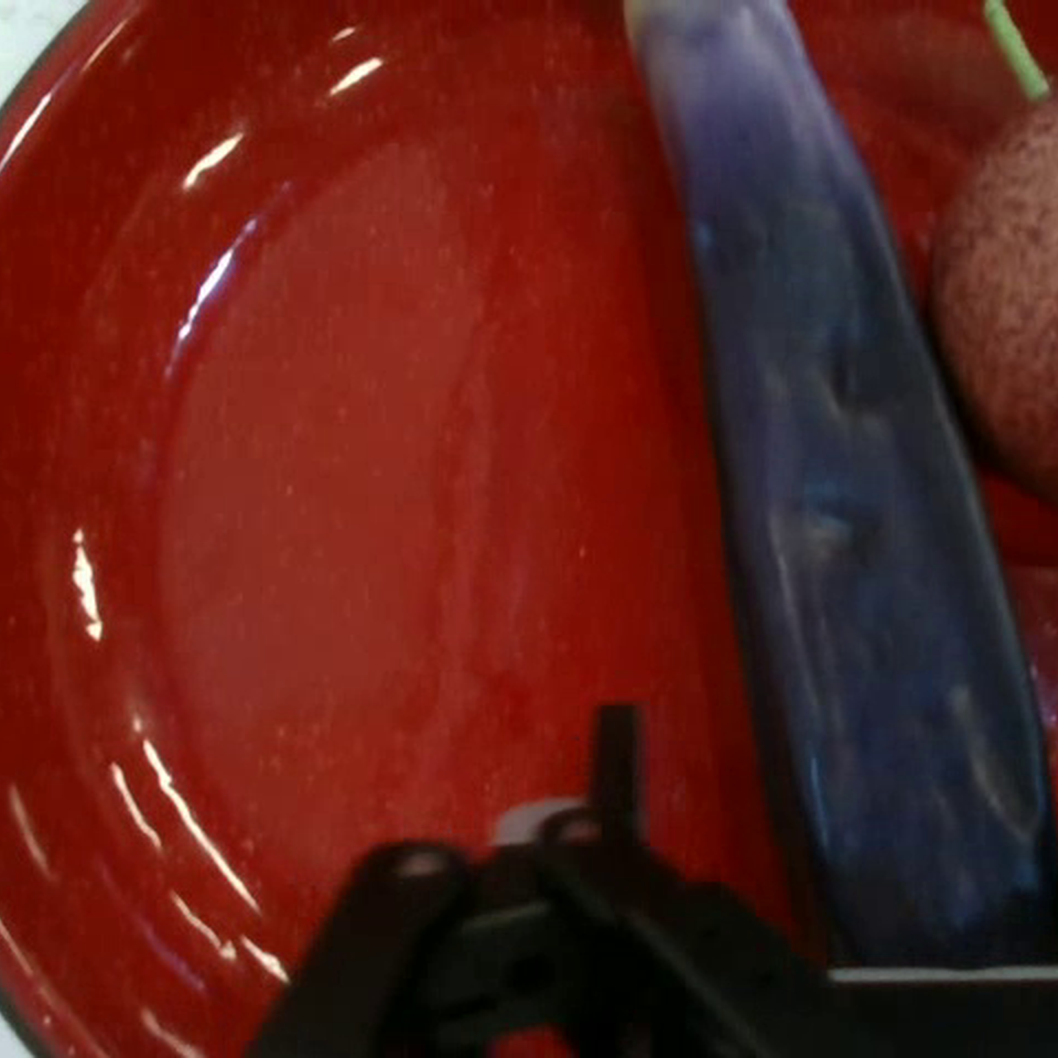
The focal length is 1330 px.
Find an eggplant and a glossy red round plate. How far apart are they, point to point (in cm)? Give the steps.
Eggplant: pixel (895, 717), depth ≈ 18.3 cm
Glossy red round plate: pixel (314, 494), depth ≈ 23.8 cm
Offset in the image plane ≈ 9.7 cm
Depth offset = 23.8 - 18.3 = 5.5 cm
Total distance = sqrt(offset in the image plane^2 + depth offset^2) = sqrt(9.7^2 + 5.5^2) = 11.2 cm
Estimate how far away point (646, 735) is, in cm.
22.3
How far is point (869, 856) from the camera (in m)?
0.179
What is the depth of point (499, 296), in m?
0.243
